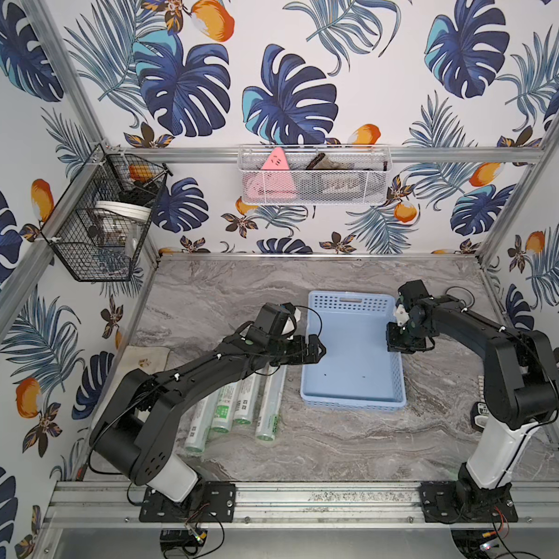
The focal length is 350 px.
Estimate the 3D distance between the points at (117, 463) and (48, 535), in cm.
49.3
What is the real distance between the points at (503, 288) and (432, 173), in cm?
47.4
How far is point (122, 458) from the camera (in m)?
0.446
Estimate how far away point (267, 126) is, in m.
0.912
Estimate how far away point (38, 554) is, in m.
0.703
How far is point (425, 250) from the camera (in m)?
1.282
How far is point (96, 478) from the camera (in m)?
0.797
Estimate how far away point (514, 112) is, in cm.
88.3
